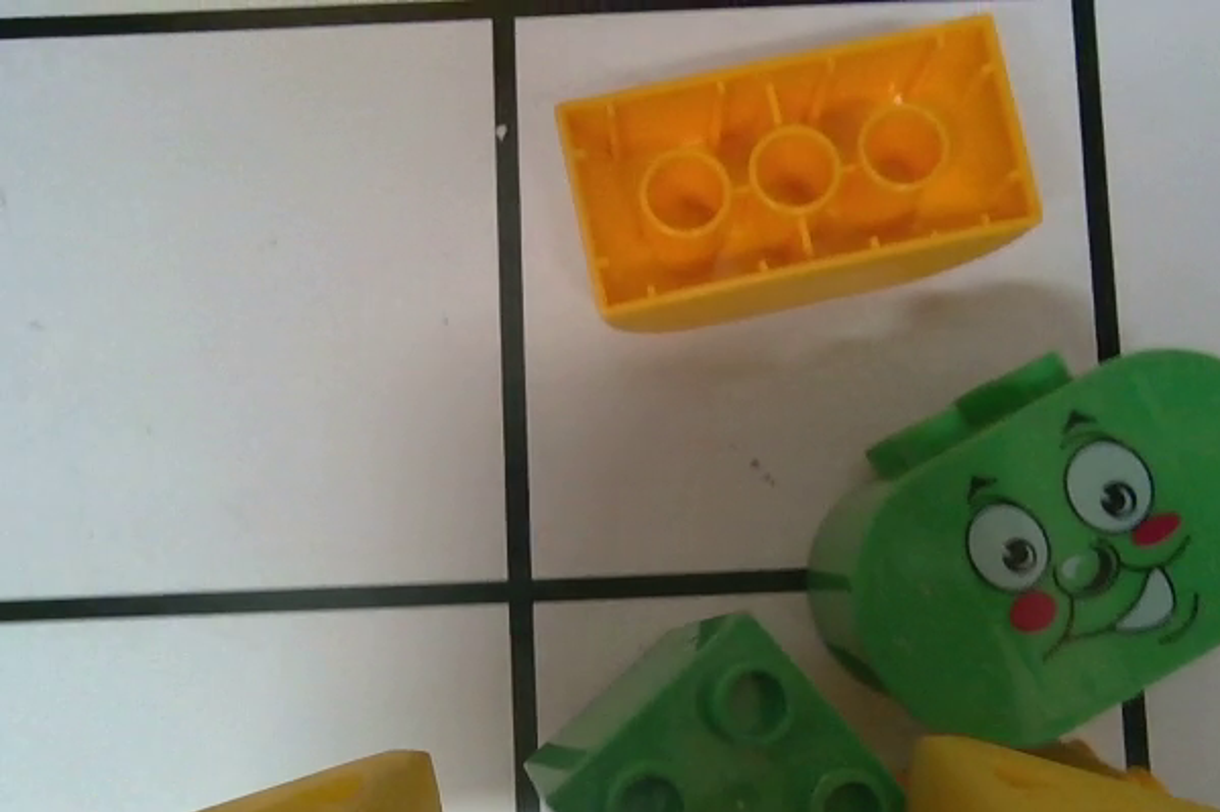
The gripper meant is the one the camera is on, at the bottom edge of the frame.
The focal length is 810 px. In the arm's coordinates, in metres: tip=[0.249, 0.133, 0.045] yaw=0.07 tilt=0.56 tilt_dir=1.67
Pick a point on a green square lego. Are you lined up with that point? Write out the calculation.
Green square lego: pixel (715, 794)
Going straight down, the gripper lands at: (668, 793)
Error right in the image ≈ 0.005 m
Error up in the image ≈ 0.002 m
Image right, in the arm's axes = (cos(yaw), sin(yaw)) = (cos(0.07), sin(0.07)) = (0.998, 0.070)
Image up, in the arm's axes = (-sin(yaw), cos(yaw)) = (-0.070, 0.998)
Move = error right * image right + error up * image up = 0.005 * (0.998, 0.070) + 0.002 * (-0.070, 0.998) = (0.005, 0.002) m
New position = tip + move = (0.249, 0.133) + (0.005, 0.002) = (0.254, 0.135) m
Length of the move = sqrt(0.005^2 + 0.002^2) = 0.005 m
Lined up (within 0.02 m)? 0.005 < 0.02, so yes
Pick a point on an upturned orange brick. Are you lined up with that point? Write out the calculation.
Upturned orange brick: pixel (795, 174)
Going straight down, the gripper lands at: (668, 793)
Error right in the image ≈ 0.020 m
Error up in the image ≈ 0.084 m
Image right, in the arm's axes = (cos(yaw), sin(yaw)) = (cos(0.07), sin(0.07)) = (0.998, 0.070)
Image up, in the arm's axes = (-sin(yaw), cos(yaw)) = (-0.070, 0.998)
Move = error right * image right + error up * image up = 0.020 * (0.998, 0.070) + 0.084 * (-0.070, 0.998) = (0.014, 0.085) m
New position = tip + move = (0.249, 0.133) + (0.014, 0.085) = (0.263, 0.218) m
Length of the move = sqrt(0.014^2 + 0.085^2) = 0.086 m
Lined up (within 0.02 m)? 0.086 >= 0.02, so no
